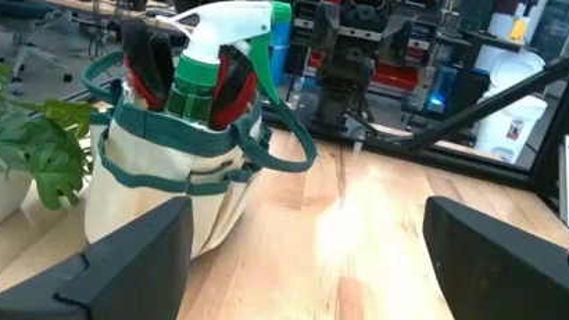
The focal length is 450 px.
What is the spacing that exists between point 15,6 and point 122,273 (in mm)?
3427

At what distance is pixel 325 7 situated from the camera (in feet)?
1.858

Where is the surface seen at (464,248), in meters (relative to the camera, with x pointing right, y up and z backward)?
(0.035, -0.017, -0.090)

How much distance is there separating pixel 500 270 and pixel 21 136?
331 millimetres

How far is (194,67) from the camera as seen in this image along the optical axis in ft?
1.029

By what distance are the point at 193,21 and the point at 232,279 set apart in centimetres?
21.1

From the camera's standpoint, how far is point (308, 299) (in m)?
0.380

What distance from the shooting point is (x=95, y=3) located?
6.614 feet

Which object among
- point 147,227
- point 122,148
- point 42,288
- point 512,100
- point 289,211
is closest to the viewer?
point 42,288

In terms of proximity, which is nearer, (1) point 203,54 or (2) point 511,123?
(1) point 203,54

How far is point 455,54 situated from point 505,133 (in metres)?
0.782

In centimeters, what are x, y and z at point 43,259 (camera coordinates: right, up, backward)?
(-19.0, -7.9, -35.1)

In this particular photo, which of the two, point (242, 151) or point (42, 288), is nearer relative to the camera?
point (42, 288)

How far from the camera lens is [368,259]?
18.05 inches

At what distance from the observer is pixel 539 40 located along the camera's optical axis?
4094mm

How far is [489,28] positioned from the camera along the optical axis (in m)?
3.811

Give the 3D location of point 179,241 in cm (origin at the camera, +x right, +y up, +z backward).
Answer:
(-2.2, -1.7, -9.4)

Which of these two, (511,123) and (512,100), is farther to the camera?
(511,123)

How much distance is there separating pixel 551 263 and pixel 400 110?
160.66 inches

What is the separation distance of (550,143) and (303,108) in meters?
0.419

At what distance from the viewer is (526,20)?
11.656 ft

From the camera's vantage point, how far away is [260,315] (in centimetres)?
35.1

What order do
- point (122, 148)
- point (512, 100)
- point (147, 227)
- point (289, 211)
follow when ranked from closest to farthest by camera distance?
point (147, 227)
point (122, 148)
point (289, 211)
point (512, 100)
